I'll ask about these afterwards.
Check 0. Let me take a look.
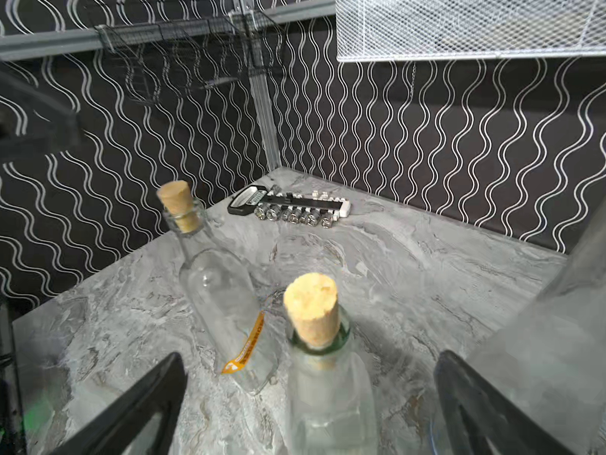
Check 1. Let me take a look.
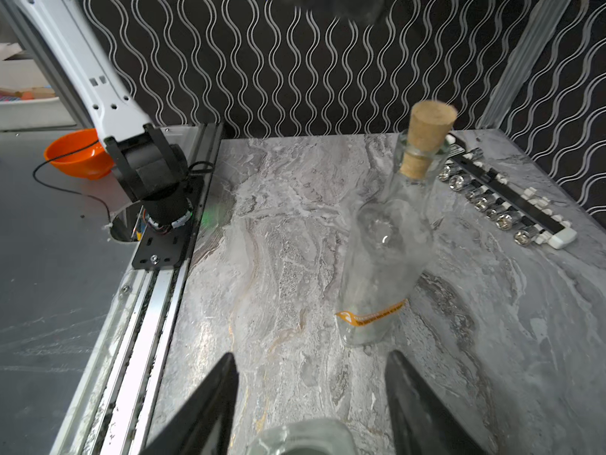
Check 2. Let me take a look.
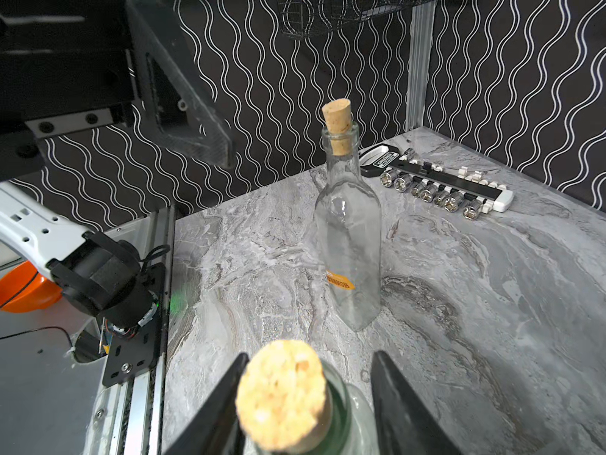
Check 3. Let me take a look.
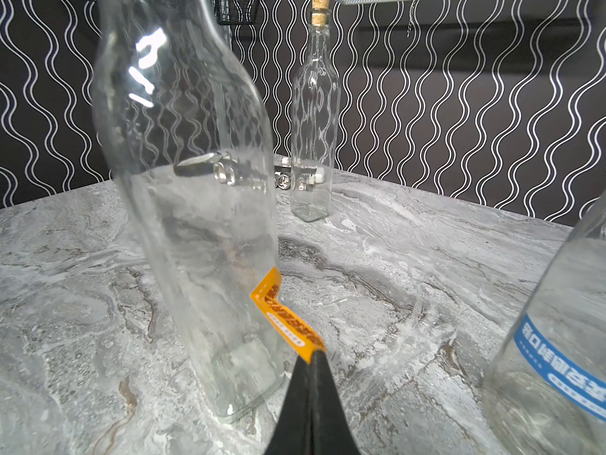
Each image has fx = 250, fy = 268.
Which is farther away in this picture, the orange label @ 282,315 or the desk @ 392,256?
desk
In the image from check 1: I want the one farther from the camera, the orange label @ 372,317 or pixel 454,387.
pixel 454,387
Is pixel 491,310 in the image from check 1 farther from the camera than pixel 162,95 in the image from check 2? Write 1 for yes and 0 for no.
1
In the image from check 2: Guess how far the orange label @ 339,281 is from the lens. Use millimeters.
288
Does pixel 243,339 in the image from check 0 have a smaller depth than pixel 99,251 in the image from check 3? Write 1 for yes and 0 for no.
1
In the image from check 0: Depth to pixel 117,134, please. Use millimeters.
581
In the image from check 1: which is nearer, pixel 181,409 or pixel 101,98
pixel 181,409
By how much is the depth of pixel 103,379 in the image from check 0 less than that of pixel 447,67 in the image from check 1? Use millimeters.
207
